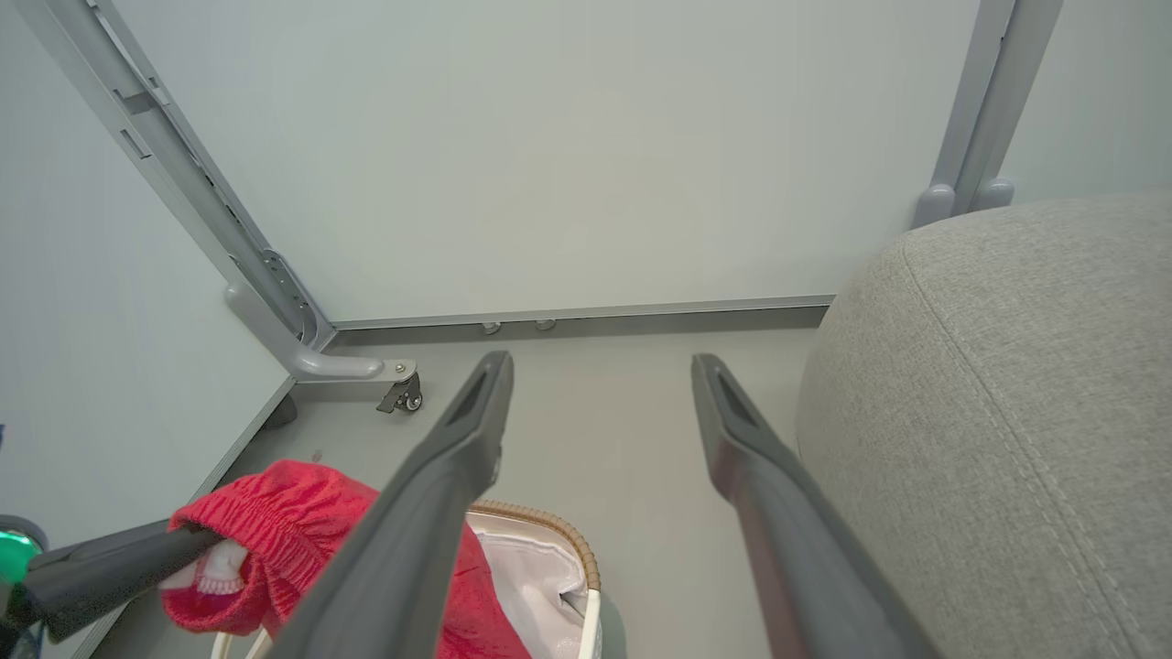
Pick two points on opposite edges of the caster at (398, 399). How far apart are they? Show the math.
True size ≈ 6.5 cm
Edge pixels: (380, 411), (419, 388)
Apparent size = √((419 - 380)² + (411 - 388)²) = 45 px
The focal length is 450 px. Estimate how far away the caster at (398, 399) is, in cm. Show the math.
Depth = focal length · true size / apparent size = 450 · 6.5 / 45 = 65.0 cm
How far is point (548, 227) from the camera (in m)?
0.626
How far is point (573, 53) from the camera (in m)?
0.479
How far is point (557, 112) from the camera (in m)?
0.522
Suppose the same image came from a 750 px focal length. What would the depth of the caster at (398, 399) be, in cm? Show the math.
Depth = focal length · true size / apparent size = 750 · 6.5 / 45 = 108.3 cm
